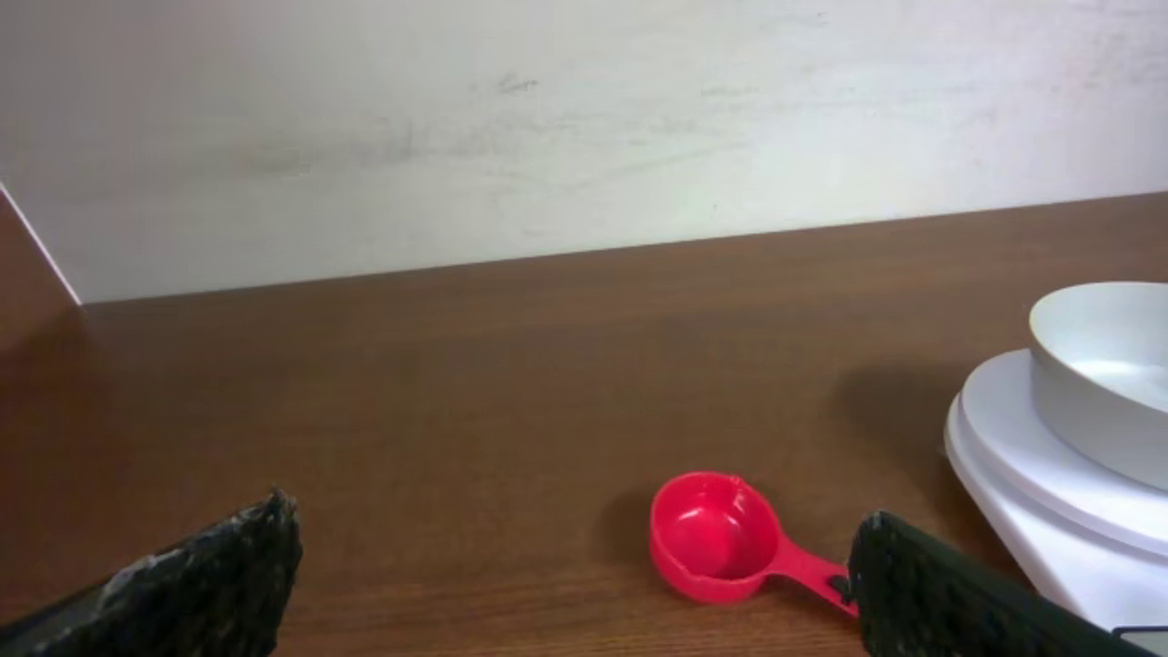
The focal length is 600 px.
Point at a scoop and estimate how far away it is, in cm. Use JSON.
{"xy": [719, 544], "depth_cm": 28.5}
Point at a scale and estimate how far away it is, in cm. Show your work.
Position in the image: (1077, 517)
Edge pixels: (1019, 563), (1113, 471)
Apparent span = sqrt((1113 - 1019)^2 + (563 - 471)^2) = 132 px
Actual span: about 5.9 cm
Depth = focal length * actual span / apparent span = 600 * 5.9 / 132 = 26.8 cm
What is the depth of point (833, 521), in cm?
30.2
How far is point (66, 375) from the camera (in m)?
0.51
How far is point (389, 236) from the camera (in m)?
0.62
